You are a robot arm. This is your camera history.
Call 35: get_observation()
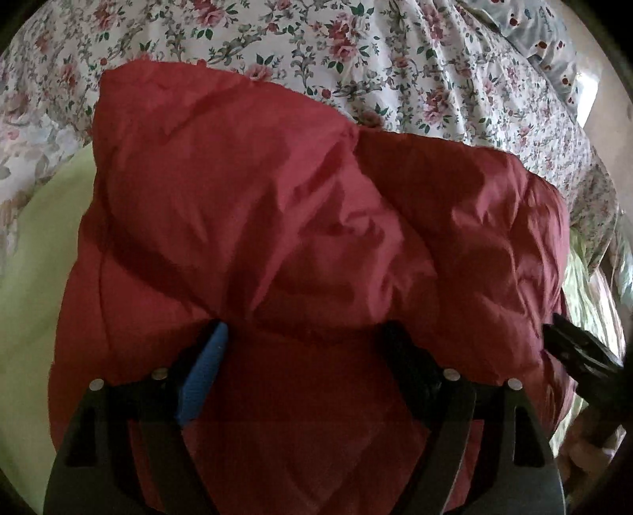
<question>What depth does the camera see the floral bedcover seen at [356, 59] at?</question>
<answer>I'd estimate 193 mm.</answer>
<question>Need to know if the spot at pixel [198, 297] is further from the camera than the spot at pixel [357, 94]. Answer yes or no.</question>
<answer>No</answer>
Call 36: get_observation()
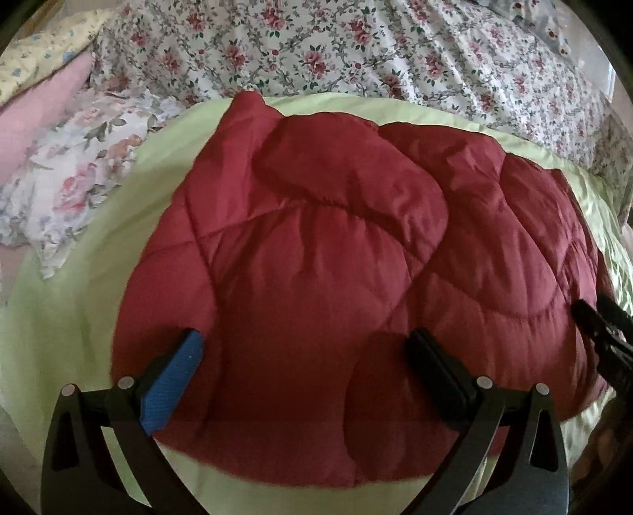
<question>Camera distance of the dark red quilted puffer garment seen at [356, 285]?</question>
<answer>113 mm from the camera.</answer>
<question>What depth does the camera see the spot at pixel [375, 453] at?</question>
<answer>76 mm or so.</answer>
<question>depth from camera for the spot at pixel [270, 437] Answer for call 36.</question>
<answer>It's roughly 83 mm from the lens.</answer>
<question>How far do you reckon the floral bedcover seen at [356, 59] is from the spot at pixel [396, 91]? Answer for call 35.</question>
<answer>The distance is about 63 mm.</answer>
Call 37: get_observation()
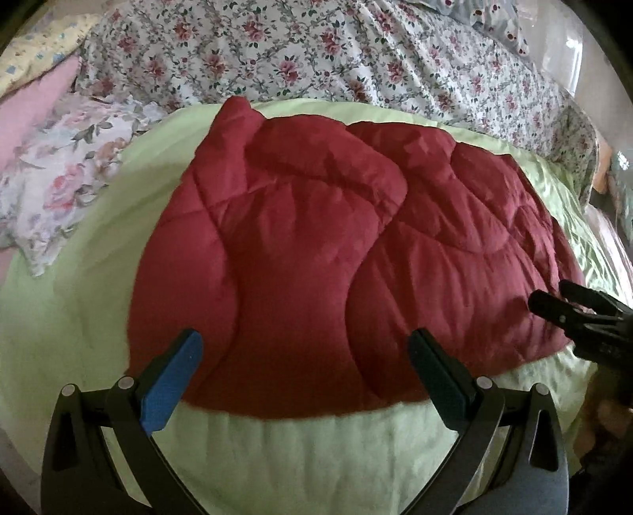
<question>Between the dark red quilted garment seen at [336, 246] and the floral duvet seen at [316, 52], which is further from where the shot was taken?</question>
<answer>The floral duvet is the more distant one.</answer>
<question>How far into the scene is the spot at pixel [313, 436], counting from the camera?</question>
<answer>Depth: 155 mm.</answer>
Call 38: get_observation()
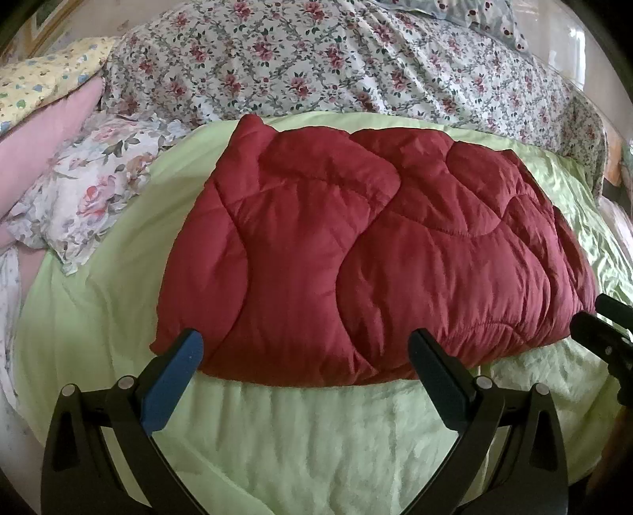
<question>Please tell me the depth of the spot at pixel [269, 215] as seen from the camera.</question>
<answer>191 mm or so.</answer>
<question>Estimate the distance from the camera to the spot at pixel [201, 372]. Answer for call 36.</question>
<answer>Around 99 mm.</answer>
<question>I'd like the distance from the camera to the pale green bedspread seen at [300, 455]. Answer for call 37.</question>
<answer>The depth is 145 mm.</answer>
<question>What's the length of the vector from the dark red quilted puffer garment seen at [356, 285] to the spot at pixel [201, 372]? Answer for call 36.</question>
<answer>About 85 mm.</answer>
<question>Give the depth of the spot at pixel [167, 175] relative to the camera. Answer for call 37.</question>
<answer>Approximately 315 mm.</answer>
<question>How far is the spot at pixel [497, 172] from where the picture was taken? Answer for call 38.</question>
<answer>The camera is 206 mm from the spot at pixel [497, 172].</answer>
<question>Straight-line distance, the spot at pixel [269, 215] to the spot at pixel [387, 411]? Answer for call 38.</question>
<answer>Roughly 194 mm in a straight line.</answer>
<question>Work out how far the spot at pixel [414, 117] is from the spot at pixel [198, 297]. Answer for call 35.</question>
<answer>roughly 311 mm</answer>
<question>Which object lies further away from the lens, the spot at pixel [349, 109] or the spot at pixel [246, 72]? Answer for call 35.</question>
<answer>The spot at pixel [349, 109].</answer>
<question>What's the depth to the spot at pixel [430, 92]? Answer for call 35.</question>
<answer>Roughly 217 mm from the viewpoint.</answer>
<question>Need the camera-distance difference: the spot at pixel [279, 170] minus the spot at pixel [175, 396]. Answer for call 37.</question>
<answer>By about 113 mm.</answer>
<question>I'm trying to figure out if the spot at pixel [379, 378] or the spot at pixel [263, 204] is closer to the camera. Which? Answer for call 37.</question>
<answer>The spot at pixel [379, 378] sits closer.</answer>
